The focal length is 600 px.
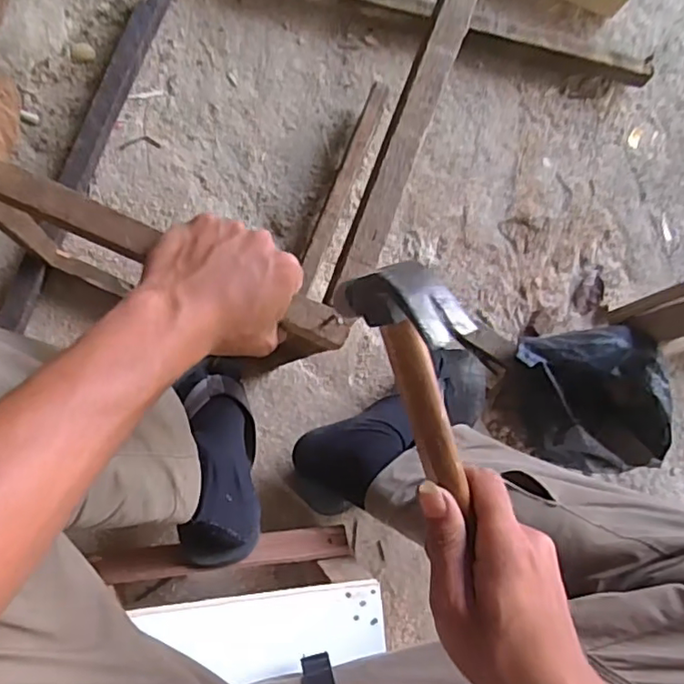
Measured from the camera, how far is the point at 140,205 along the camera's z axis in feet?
2.406

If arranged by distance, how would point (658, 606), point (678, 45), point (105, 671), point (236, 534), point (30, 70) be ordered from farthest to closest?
point (678, 45) > point (30, 70) > point (236, 534) > point (658, 606) > point (105, 671)

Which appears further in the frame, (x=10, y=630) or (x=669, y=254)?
(x=669, y=254)

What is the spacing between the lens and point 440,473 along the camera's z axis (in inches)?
12.73

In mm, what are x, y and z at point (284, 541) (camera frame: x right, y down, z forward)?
(-63, 217, 618)

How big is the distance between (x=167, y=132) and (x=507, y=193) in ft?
1.489

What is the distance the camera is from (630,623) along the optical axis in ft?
1.392

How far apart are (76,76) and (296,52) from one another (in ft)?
0.907

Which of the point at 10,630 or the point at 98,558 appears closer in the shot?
the point at 10,630

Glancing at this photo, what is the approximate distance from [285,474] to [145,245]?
40.9 centimetres

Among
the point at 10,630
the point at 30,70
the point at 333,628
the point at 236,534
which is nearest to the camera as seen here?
the point at 10,630

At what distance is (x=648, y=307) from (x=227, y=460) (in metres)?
0.563

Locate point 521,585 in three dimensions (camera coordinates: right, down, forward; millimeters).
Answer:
(89, 123, 295)

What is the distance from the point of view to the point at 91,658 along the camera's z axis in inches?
12.78

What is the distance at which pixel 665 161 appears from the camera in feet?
3.069

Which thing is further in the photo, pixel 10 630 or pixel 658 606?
pixel 658 606

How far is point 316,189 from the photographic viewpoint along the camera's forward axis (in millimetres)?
791

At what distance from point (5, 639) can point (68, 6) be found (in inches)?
28.27

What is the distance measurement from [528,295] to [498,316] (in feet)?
0.169

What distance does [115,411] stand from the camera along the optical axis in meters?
0.293

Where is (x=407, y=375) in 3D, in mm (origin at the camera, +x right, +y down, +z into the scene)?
(33, 19, 319)

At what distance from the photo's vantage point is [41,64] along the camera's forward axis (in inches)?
28.18

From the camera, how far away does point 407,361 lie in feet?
1.042
